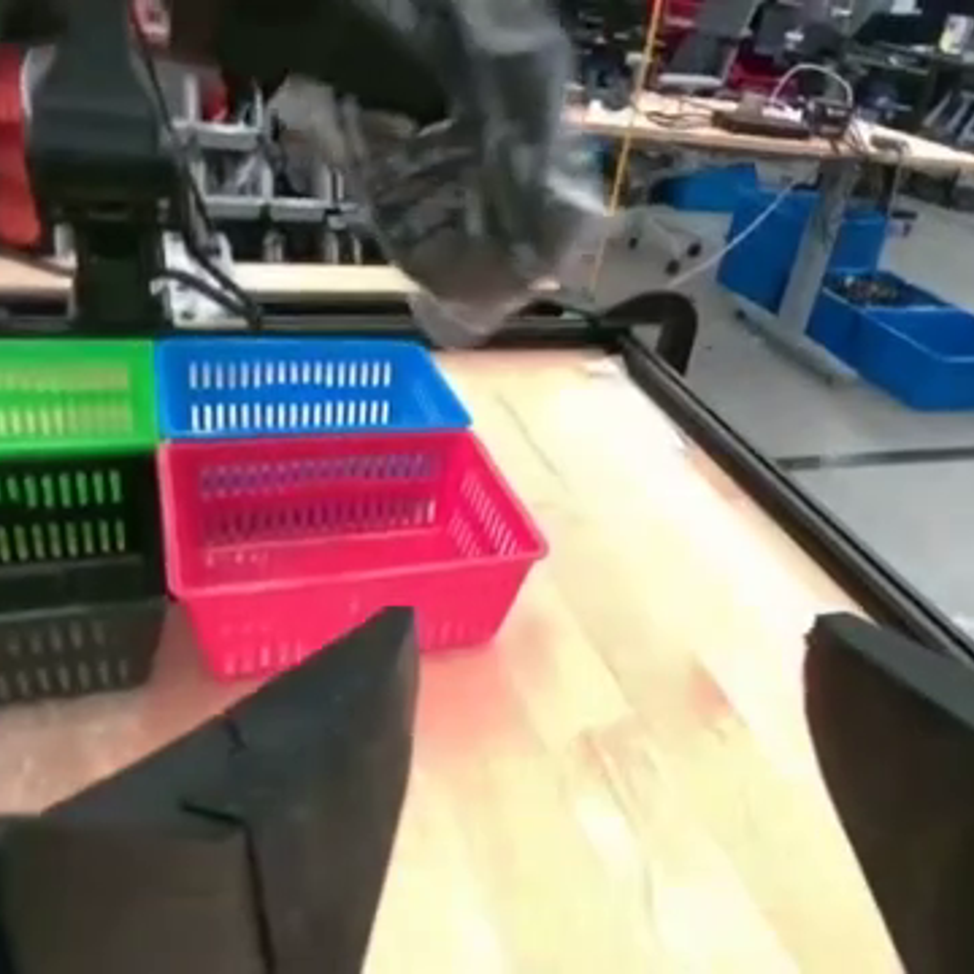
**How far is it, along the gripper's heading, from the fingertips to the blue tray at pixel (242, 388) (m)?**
0.378 metres

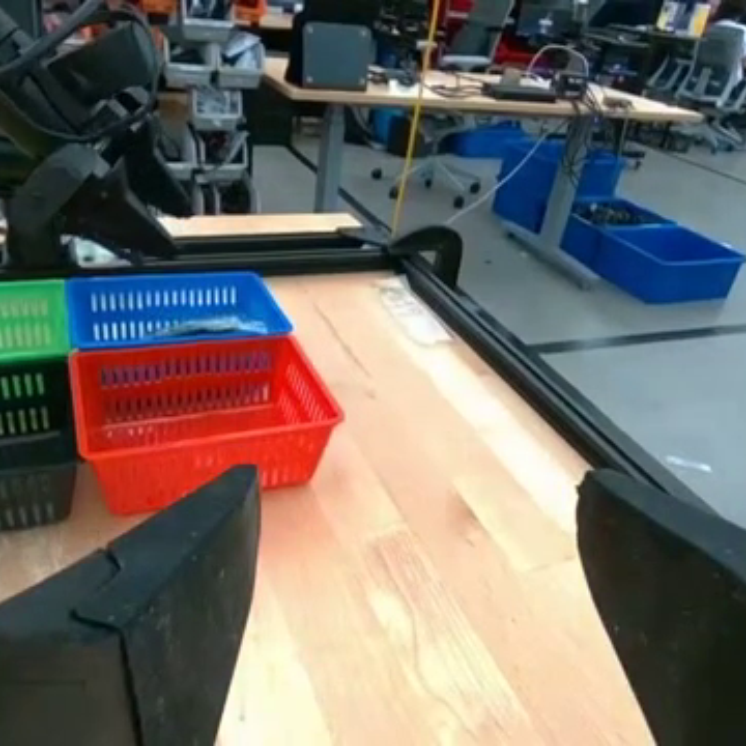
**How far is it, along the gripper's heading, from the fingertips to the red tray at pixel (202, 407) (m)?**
0.345 metres

